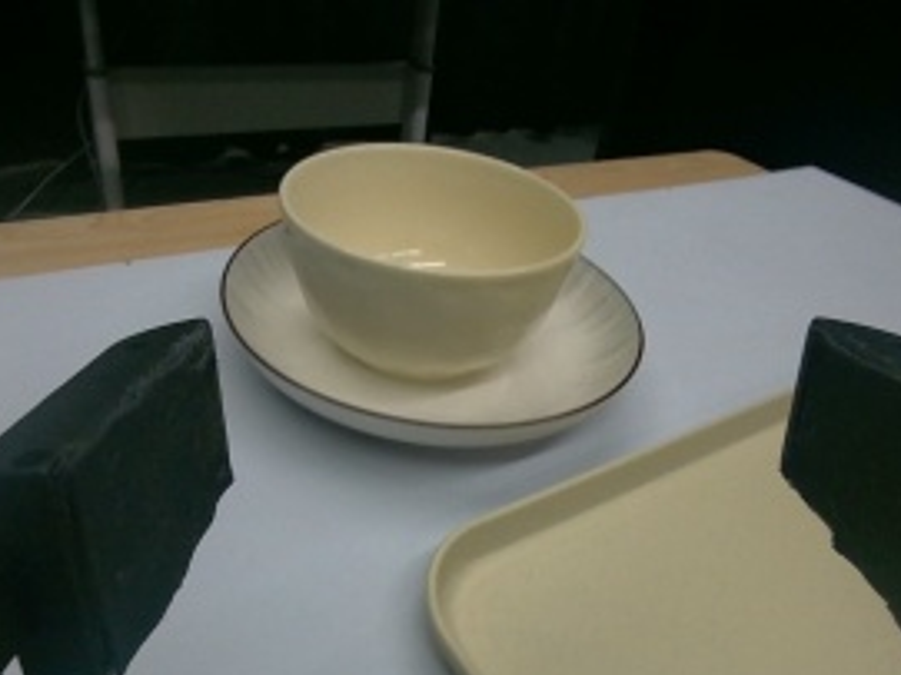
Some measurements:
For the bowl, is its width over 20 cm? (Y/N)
N
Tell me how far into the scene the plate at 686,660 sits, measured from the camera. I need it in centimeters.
22.0
